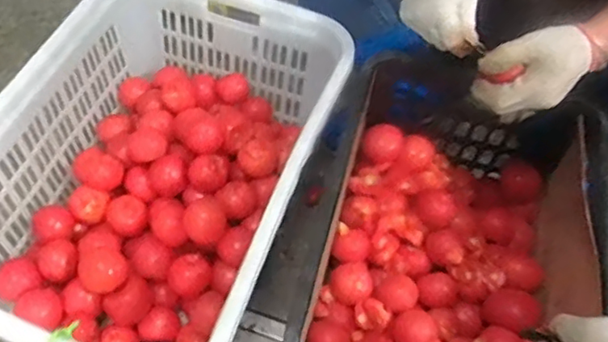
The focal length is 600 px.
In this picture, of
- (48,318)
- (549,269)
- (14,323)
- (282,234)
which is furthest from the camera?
(282,234)

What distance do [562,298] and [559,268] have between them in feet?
0.15

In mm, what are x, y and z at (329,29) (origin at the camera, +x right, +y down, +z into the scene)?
(35, -204, 861)

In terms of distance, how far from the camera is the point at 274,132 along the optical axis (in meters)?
0.96

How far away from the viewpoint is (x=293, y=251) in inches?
38.13

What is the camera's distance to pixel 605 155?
0.76 metres

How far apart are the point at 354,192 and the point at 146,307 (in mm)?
341

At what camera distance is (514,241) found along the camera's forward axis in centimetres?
92.1

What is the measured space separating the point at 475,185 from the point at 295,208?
0.29m

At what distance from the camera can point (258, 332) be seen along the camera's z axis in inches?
34.91

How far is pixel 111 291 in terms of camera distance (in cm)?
78.6

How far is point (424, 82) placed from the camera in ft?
3.06

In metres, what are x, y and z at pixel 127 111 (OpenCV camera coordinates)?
(-0.300, -0.101, 0.993)

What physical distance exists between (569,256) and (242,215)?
0.45 m

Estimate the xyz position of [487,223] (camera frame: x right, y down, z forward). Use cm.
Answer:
(26.8, 7.6, 91.2)

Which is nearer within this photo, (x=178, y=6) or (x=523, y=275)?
(x=523, y=275)

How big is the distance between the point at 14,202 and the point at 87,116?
0.19 meters

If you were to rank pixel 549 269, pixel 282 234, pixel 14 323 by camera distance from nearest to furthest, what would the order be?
1. pixel 14 323
2. pixel 549 269
3. pixel 282 234

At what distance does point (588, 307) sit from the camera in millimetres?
758

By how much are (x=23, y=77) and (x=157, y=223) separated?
26.8 cm

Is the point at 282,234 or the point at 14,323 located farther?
the point at 282,234

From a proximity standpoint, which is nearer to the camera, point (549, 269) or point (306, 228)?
point (549, 269)

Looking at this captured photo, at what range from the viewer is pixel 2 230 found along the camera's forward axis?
812mm
